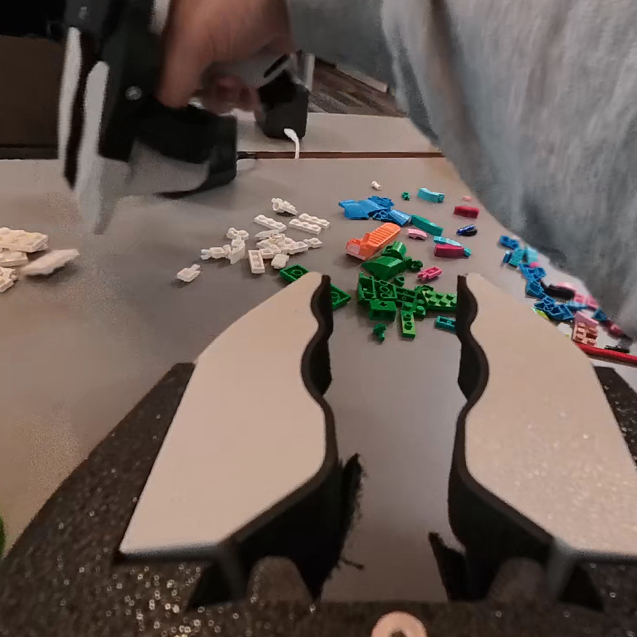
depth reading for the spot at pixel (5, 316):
260 millimetres
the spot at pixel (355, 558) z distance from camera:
172 millimetres
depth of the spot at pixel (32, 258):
303 millimetres
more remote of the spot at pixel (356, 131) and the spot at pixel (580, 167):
The spot at pixel (356, 131)
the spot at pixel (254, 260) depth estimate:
324 millimetres
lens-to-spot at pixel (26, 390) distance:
224 millimetres
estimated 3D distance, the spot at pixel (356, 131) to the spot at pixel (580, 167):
518 millimetres
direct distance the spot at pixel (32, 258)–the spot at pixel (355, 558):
249 millimetres
